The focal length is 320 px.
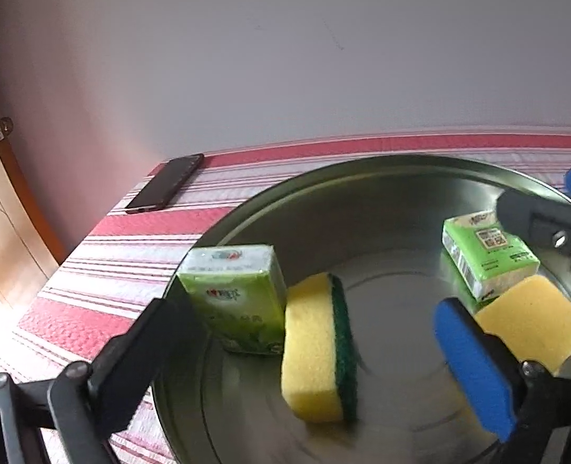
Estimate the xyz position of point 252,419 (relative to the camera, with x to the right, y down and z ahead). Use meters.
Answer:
(-0.020, 0.104, 0.156)

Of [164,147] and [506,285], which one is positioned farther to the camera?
[164,147]

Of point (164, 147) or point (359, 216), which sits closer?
point (359, 216)

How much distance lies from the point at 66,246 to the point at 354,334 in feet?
3.121

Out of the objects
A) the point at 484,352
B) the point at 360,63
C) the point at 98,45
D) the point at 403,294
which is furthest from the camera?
the point at 98,45

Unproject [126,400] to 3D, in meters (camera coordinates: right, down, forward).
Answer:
(-0.047, 0.049, 0.077)

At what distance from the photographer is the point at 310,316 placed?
149 mm

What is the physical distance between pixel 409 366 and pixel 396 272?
0.080 metres

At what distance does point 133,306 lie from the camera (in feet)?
0.869

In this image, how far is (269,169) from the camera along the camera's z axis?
0.432 metres

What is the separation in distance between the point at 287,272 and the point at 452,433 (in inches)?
6.32

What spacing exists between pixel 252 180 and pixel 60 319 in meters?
0.290

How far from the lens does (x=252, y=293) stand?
0.159m

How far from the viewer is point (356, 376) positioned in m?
0.174

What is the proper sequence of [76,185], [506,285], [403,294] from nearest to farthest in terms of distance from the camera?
[506,285], [403,294], [76,185]

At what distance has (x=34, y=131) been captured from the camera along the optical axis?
0.596 meters

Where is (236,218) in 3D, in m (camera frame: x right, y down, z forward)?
(-0.035, -0.009, 0.227)

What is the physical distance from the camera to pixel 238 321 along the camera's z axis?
174mm

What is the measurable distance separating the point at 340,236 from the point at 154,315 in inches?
7.24

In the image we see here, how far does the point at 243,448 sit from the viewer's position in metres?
0.140

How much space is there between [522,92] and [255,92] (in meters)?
0.430

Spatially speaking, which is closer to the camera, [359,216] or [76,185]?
[359,216]

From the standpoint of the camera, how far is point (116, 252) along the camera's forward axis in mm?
345
